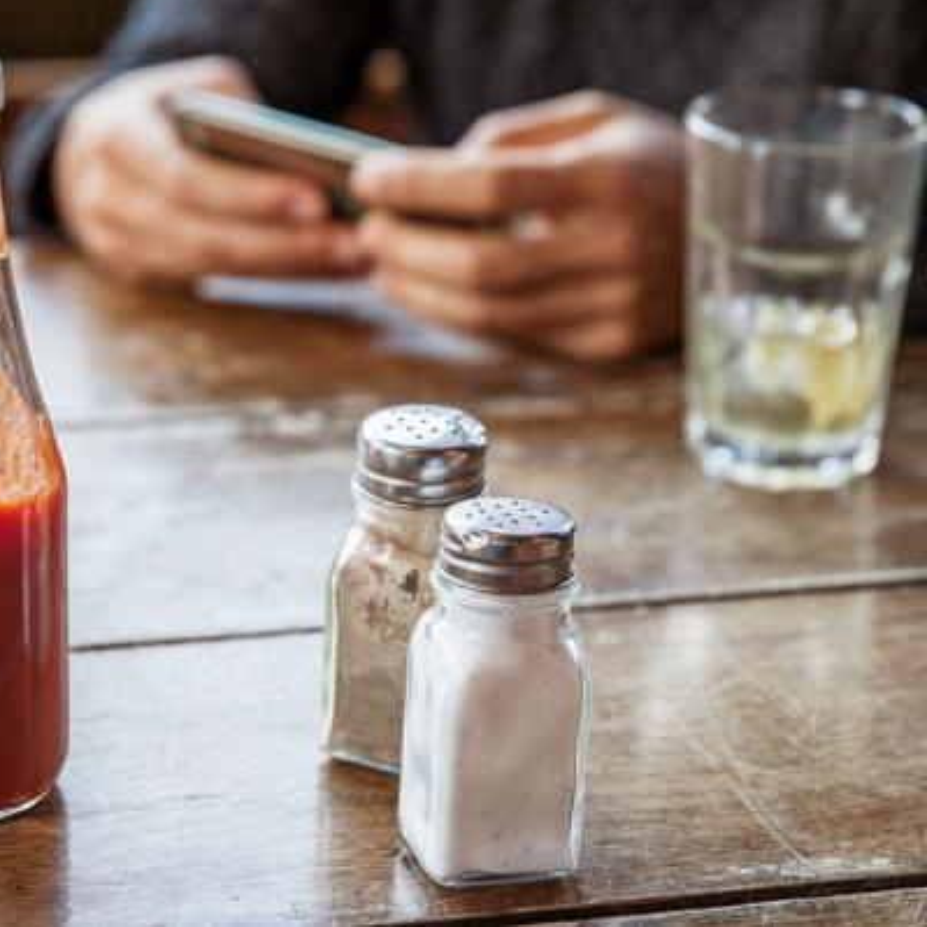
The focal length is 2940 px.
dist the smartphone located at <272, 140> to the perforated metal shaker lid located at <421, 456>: 20.0 inches
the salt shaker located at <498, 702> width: 1.8 inches
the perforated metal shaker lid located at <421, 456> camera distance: 31.0 inches
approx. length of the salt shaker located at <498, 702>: 3.9 inches
